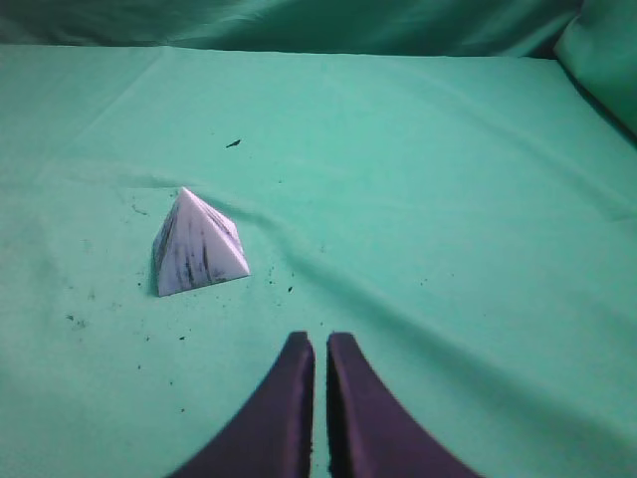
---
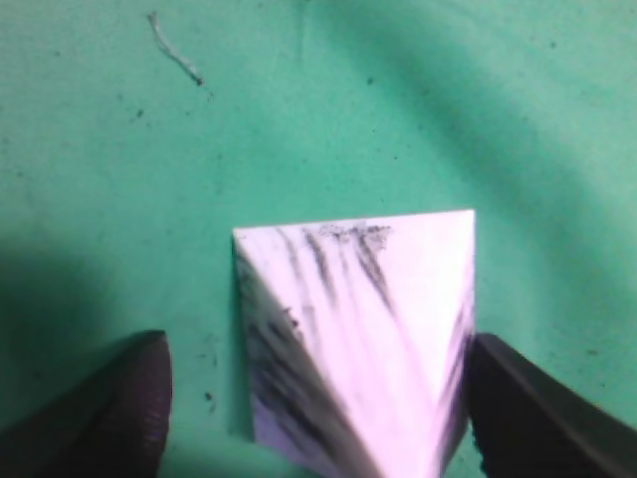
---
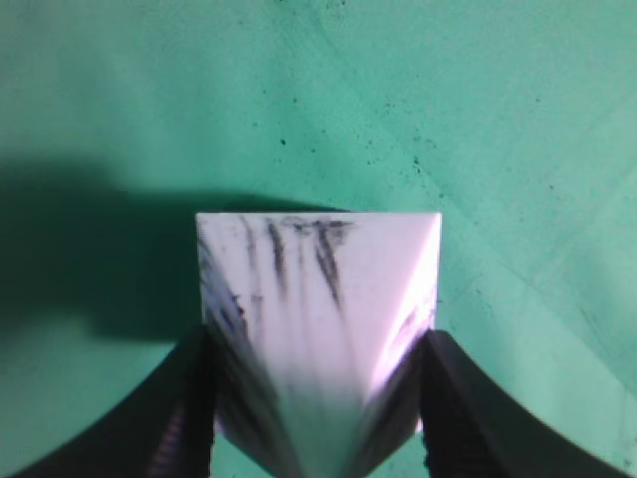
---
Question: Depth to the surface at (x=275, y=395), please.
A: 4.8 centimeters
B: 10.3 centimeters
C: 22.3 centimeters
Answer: B

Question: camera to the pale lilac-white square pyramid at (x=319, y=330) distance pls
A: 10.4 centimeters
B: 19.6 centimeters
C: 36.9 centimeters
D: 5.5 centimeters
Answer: A

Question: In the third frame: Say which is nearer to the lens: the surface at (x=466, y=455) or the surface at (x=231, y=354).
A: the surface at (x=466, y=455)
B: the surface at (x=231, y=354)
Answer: A

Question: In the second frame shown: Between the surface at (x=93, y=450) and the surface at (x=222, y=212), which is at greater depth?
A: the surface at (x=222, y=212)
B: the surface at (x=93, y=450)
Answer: A

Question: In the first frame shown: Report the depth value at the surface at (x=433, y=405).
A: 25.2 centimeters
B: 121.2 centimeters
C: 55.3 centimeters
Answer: A

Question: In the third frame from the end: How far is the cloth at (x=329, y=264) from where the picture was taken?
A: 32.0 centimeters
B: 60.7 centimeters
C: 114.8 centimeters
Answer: A

